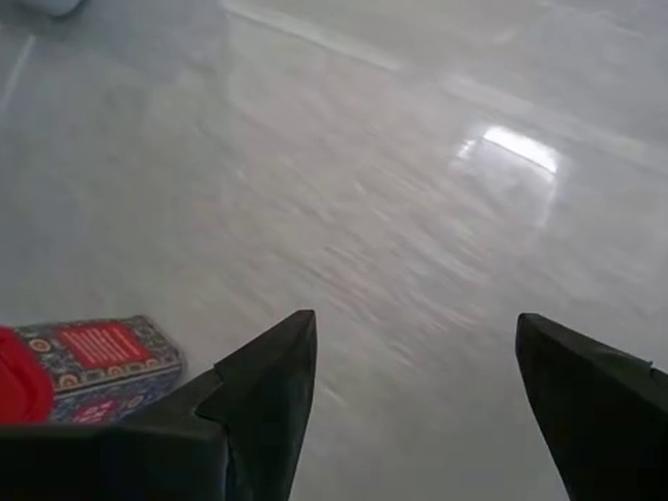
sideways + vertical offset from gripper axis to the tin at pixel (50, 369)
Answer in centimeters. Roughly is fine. left 14 / down 5
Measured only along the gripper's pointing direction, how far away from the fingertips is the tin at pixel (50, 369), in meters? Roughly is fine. 0.06
